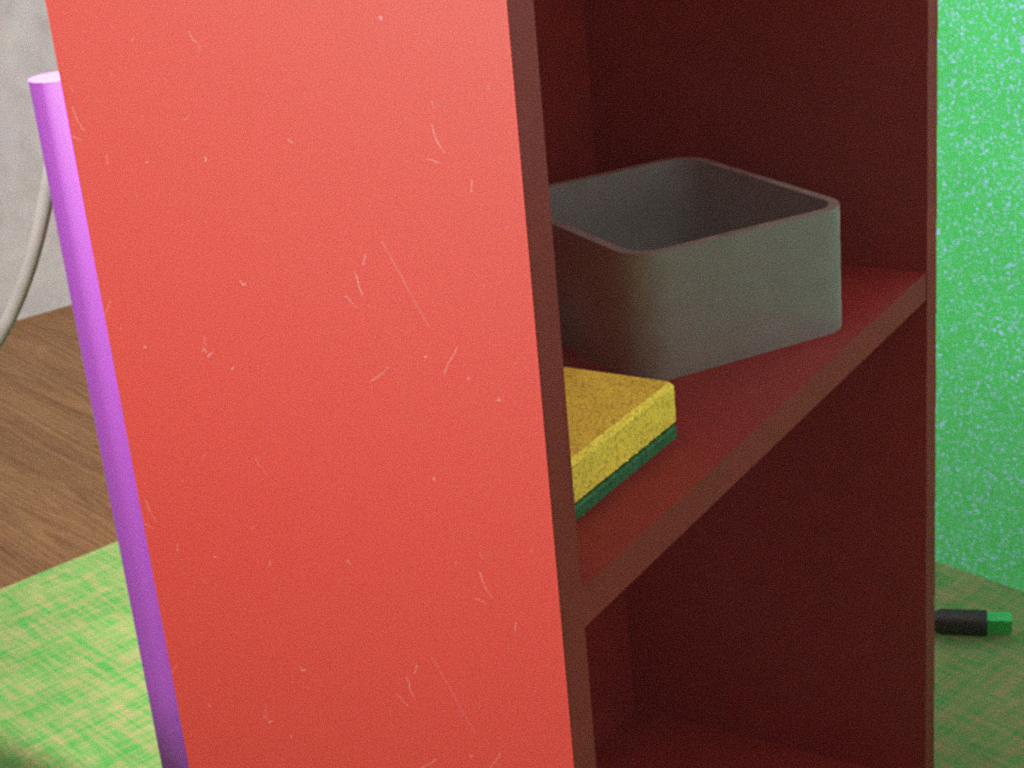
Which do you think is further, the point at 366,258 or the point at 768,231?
the point at 768,231

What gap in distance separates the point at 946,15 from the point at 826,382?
64.6cm

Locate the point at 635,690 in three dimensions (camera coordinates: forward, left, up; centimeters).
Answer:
(102.1, -7.6, -18.8)

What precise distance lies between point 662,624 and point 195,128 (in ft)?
1.75

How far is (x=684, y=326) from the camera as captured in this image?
2.346ft

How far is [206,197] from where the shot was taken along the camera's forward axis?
0.56m

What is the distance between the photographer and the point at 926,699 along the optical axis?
914 millimetres

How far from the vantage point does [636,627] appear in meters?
1.00

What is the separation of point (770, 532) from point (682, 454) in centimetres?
29.7

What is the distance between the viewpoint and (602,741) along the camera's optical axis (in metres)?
0.99

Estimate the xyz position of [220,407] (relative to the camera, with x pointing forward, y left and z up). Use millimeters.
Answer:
(590, 104, -8)

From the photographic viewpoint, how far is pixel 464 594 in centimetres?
56.0

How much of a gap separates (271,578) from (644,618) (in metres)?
0.43

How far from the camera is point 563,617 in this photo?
0.54m

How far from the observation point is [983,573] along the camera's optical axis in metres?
1.41

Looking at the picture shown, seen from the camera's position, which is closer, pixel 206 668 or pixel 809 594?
pixel 206 668

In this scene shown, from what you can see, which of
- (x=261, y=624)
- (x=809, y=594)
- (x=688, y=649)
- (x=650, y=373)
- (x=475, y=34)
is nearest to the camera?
(x=475, y=34)
